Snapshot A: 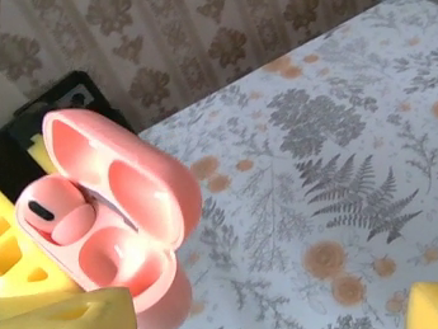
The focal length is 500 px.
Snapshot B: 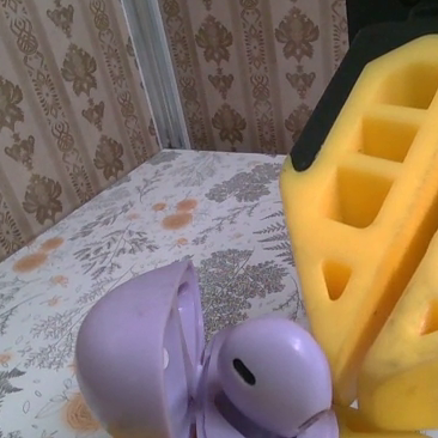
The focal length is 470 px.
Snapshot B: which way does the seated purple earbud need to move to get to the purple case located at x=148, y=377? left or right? left
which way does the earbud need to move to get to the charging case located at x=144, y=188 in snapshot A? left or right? right
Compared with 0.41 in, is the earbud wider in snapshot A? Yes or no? yes
